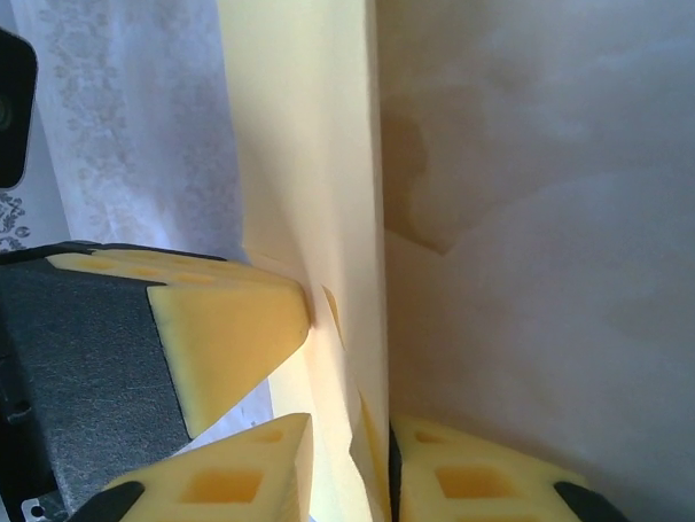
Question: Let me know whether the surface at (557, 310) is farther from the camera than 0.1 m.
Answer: no

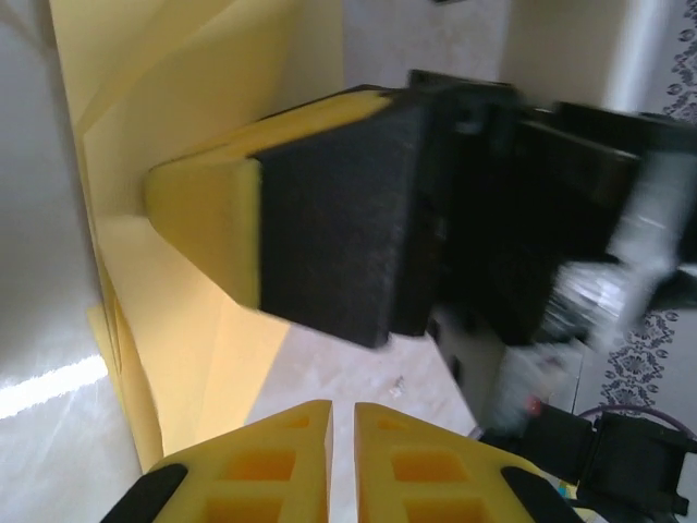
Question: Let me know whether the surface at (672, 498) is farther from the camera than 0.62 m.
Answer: no

